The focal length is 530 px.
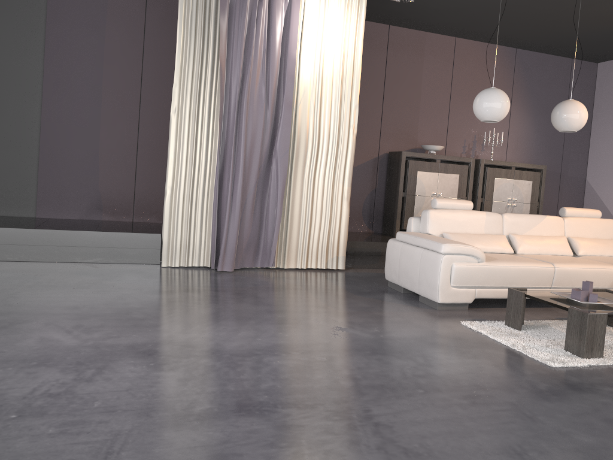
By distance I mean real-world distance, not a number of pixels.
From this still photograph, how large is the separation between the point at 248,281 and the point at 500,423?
2838 mm

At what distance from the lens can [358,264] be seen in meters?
5.84

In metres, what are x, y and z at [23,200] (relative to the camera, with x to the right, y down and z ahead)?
(-3.04, -0.03, 5.69)

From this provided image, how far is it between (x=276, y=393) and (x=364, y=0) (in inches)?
173

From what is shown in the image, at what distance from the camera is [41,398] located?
6.88ft

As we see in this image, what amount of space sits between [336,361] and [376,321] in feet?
3.02

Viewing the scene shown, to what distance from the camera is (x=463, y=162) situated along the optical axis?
6.99 meters

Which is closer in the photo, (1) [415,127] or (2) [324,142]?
(2) [324,142]

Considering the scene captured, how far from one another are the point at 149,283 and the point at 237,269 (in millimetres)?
1089

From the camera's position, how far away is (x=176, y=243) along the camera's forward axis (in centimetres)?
506

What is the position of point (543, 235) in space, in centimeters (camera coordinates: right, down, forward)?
(231, 30, 517)

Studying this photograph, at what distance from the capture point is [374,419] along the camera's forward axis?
214 centimetres

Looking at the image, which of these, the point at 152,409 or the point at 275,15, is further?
the point at 275,15

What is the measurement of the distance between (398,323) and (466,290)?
32.8 inches

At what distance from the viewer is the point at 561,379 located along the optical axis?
2.78 metres

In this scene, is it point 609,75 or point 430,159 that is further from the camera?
point 609,75

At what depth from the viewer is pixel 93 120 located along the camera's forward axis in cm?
583

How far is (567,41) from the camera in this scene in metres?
6.97

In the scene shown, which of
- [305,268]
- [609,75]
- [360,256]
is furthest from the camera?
[609,75]

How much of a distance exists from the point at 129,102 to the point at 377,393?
4.66 meters

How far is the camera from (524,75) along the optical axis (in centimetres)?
755

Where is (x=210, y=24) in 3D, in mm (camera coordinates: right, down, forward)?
(-912, -1697, 5031)

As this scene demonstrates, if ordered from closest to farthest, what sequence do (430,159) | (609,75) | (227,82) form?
(227,82), (430,159), (609,75)
